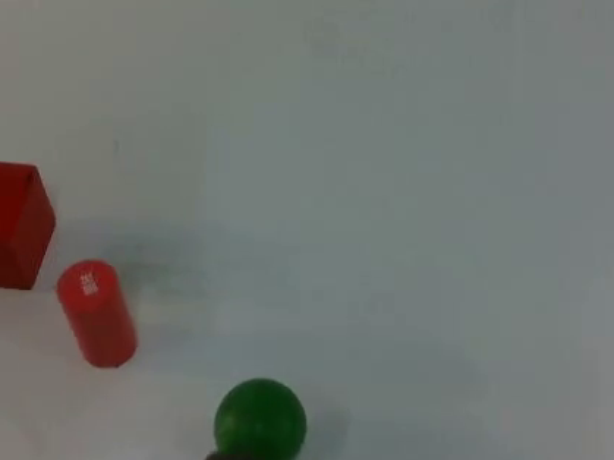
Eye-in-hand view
Work out which of the spot at 598,189 and the spot at 249,446 is closer to the camera. Answer in a sentence.
Of the spot at 598,189 and the spot at 249,446, the shallower in depth is the spot at 249,446.
what depth is the spot at 418,167 at
Answer in a sentence.
Along the camera's viewing axis, the spot at 418,167 is 550 mm out.
Could you estimate how far the spot at 416,3 is from the camera? Answer in a sentence.
The depth of the spot at 416,3 is 645 mm.
